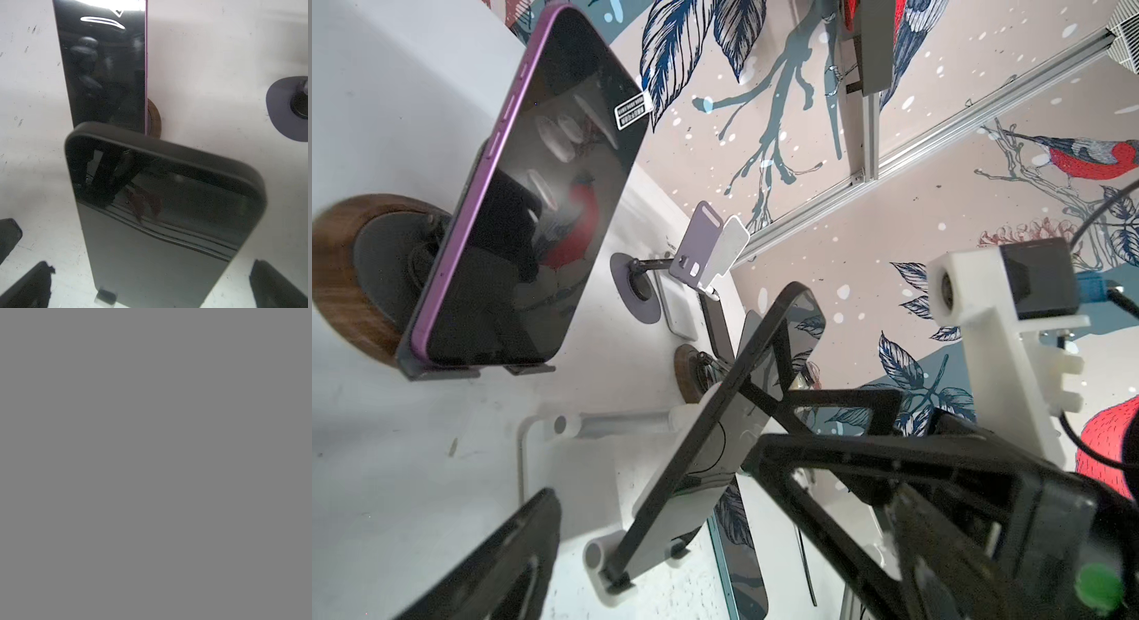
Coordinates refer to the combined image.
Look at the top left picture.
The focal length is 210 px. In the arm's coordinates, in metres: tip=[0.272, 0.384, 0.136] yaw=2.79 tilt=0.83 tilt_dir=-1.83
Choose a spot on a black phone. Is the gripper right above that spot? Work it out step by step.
Black phone: pixel (163, 227)
Going straight down, the gripper lands at: (155, 268)
Gap right in the picture ~ 0.005 m
Gap up in the picture ~ 0.018 m
Picture right, in the arm's axes = (cos(yaw), sin(yaw)) = (cos(2.79), sin(2.79)) = (-0.939, 0.344)
Picture up, in the arm's axes = (-sin(yaw), cos(yaw)) = (-0.344, -0.939)
Move = gap right * picture right + gap up * picture up = 0.005 * (-0.939, 0.344) + 0.018 * (-0.344, -0.939) = (-0.011, -0.015) m
Goal = tip + move = (0.272, 0.384) + (-0.011, -0.015) = (0.261, 0.369) m
Length of the move = sqrt((-0.011)**2 + (-0.015)**2) = 0.019 m
Lined up (within 0.02 m)? 0.019 < 0.02, so yes
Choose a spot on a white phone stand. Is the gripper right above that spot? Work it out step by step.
White phone stand: pixel (105, 301)
Going straight down, the gripper lands at: (155, 268)
Gap right in the picture ~ -0.044 m
Gap up in the picture ~ -0.029 m
Picture right, in the arm's axes = (cos(yaw), sin(yaw)) = (cos(2.79), sin(2.79)) = (-0.939, 0.344)
Picture up, in the arm's axes = (-sin(yaw), cos(yaw)) = (-0.344, -0.939)
Move = gap right * picture right + gap up * picture up = -0.044 * (-0.939, 0.344) + (-0.029) * (-0.344, -0.939) = (0.051, 0.012) m
Goal = tip + move = (0.272, 0.384) + (0.051, 0.012) = (0.323, 0.396) m
Length of the move = sqrt(0.051**2 + 0.012**2) = 0.052 m
Lined up (within 0.02 m)? 0.052 >= 0.02, so no
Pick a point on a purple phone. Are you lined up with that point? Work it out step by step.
Purple phone: pixel (105, 62)
Going straight down, the gripper lands at: (155, 268)
Gap right in the picture ~ -0.043 m
Gap up in the picture ~ 0.138 m
Picture right, in the arm's axes = (cos(yaw), sin(yaw)) = (cos(2.79), sin(2.79)) = (-0.939, 0.344)
Picture up, in the arm's axes = (-sin(yaw), cos(yaw)) = (-0.344, -0.939)
Move = gap right * picture right + gap up * picture up = -0.043 * (-0.939, 0.344) + 0.138 * (-0.344, -0.939) = (-0.007, -0.144) m
Goal = tip + move = (0.272, 0.384) + (-0.007, -0.144) = (0.265, 0.240) m
Length of the move = sqrt((-0.007)**2 + (-0.144)**2) = 0.144 m
Lined up (within 0.02 m)? 0.144 >= 0.02, so no
